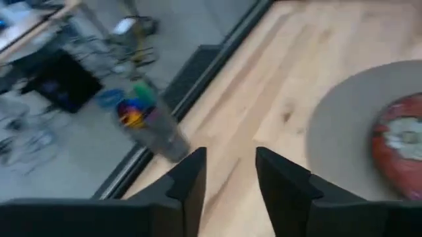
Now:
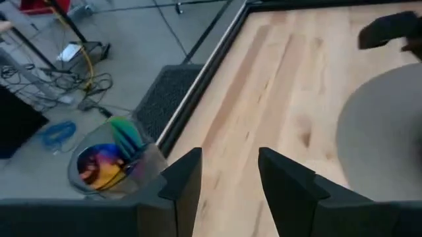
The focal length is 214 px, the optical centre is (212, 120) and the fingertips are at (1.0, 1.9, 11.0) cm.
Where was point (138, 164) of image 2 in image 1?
[152, 114]
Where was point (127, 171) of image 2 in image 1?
[145, 117]
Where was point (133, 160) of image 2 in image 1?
[149, 112]
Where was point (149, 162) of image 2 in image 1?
[160, 115]
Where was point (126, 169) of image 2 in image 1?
[144, 116]
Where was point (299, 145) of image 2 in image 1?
[280, 122]
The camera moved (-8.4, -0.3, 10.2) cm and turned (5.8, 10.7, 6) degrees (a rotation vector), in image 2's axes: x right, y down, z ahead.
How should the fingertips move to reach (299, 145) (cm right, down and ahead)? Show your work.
Same point in image 1: (280, 122)
Lens distortion: small
Corrected for the turn = (280, 122) rotated by (-5.8, -10.7, -6) degrees = (239, 138)
Disparity in x = 239 − 299 = -60 px
Pixels from centre = 239 − 212 = 27 px
Depth = (focal length × move right − pixels from centre × move ahead) / disparity = (214 × (-8.4) − 27 × 10.2) / (-60) = (-1797.6 − 275.4) / (-60) = -2073 / (-60) = 34.5 cm
Right of the camera = (x − centre x) × depth / focal length = (299 − 212) × 34.5 / 214 = 14.0 cm
Down from the camera = (y − centre y) × depth / focal length = (145 − 120) × 34.5 / 214 = 4.0 cm
From the fingertips = (right, down, depth) − fingertips = (14.0, 4.0, 34.5) − (1.0, 1.9, 11.0) = (13.0, 2.1, 23.5) cm
Between the fingers? no
